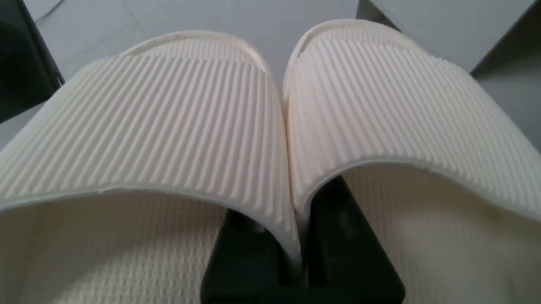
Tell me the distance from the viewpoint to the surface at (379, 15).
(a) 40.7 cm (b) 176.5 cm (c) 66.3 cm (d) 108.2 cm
(c) 66.3 cm

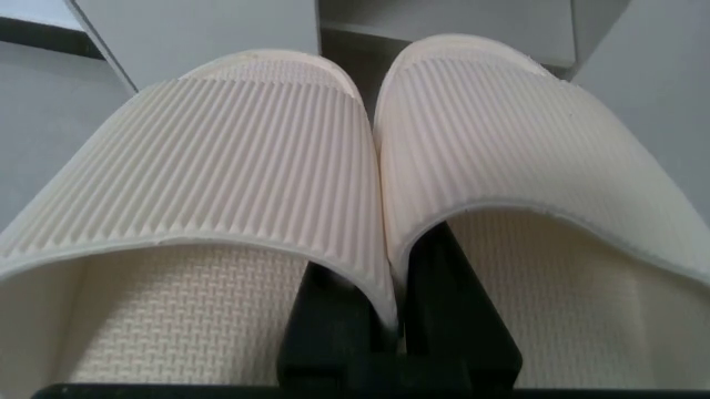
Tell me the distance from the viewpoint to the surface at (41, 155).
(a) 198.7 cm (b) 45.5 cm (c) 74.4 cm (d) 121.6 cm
(c) 74.4 cm

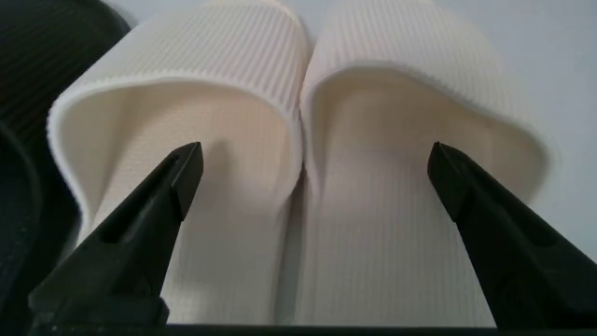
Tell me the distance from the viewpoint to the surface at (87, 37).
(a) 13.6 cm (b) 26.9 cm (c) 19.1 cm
(c) 19.1 cm

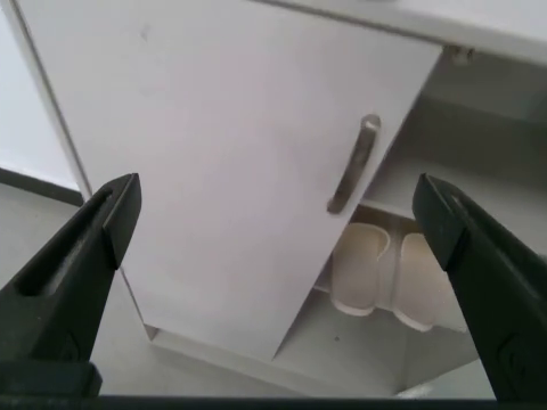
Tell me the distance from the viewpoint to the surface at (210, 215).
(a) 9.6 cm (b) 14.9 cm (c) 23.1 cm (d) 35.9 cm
(d) 35.9 cm

